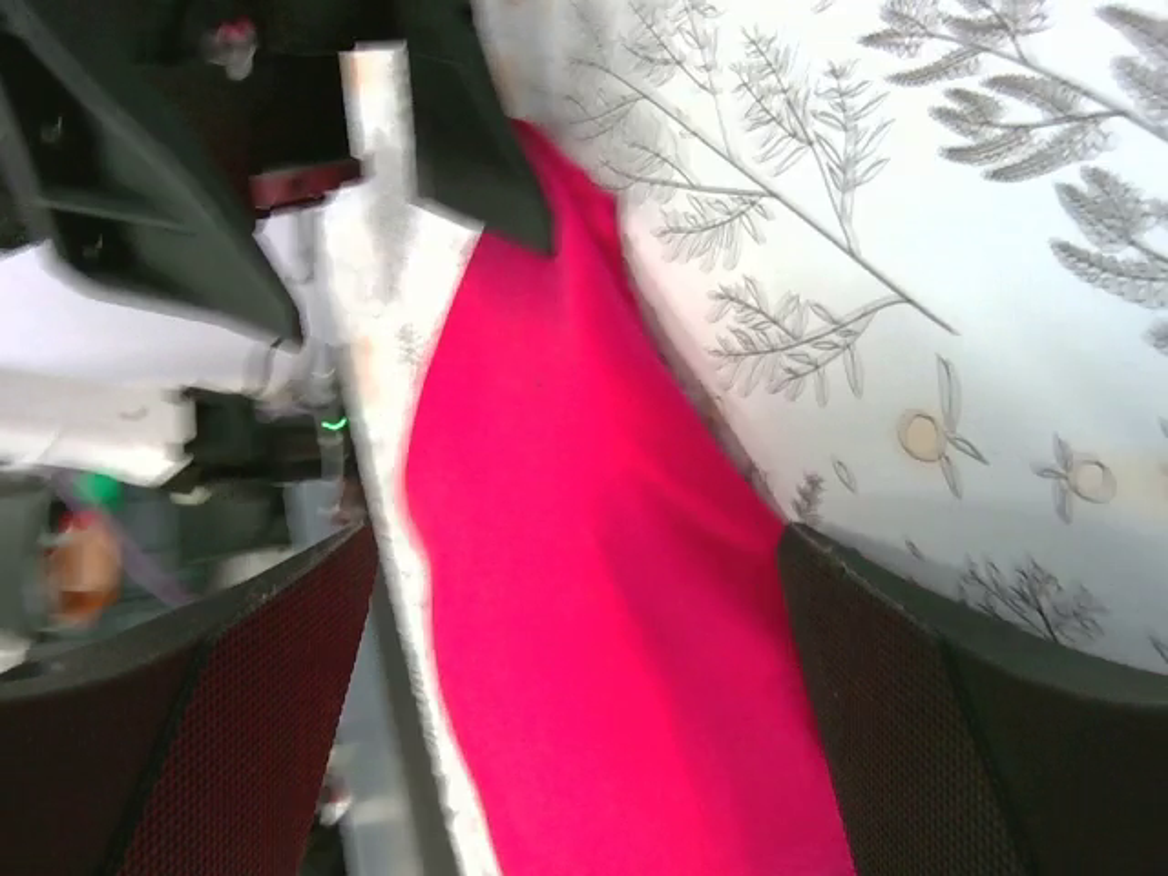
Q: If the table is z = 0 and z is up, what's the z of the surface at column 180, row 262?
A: It's 11.4 cm up.
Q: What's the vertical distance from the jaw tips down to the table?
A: The drop is 4.3 cm.
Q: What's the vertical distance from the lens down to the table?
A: The camera is at 10.9 cm.
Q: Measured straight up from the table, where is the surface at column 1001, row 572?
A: It's 0.0 cm up.
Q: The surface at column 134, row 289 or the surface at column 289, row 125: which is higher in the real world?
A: The surface at column 134, row 289 is higher.
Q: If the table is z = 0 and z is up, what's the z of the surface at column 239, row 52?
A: Its height is 9.5 cm.
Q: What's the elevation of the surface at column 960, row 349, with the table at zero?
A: It's 0.0 cm up.
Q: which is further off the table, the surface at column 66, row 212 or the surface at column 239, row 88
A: It's the surface at column 66, row 212.
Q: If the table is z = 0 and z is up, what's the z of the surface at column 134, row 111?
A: Its height is 12.0 cm.
